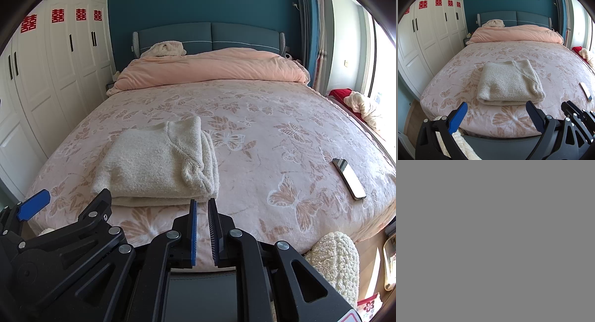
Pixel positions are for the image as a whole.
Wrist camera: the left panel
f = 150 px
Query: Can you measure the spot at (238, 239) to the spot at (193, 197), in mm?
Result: 199 mm or so.
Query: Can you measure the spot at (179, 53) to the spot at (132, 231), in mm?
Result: 1629 mm or so.
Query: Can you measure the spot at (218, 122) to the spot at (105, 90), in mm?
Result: 1892 mm or so.
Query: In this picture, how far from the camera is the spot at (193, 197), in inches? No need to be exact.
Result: Depth: 11 in.
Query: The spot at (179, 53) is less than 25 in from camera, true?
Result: No
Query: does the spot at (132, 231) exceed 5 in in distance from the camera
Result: Yes
